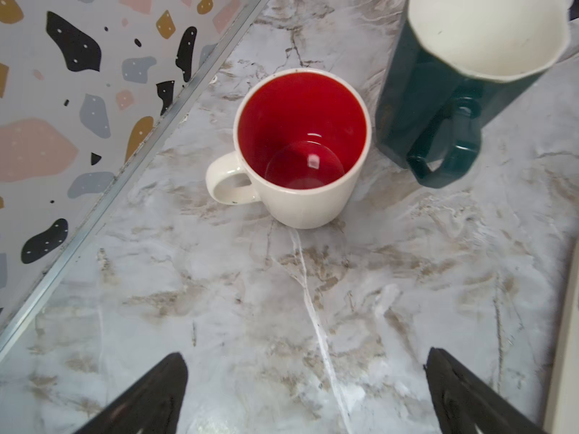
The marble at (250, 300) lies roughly 117 mm from the fingertips.
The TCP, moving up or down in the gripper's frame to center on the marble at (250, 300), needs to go 54 mm down.
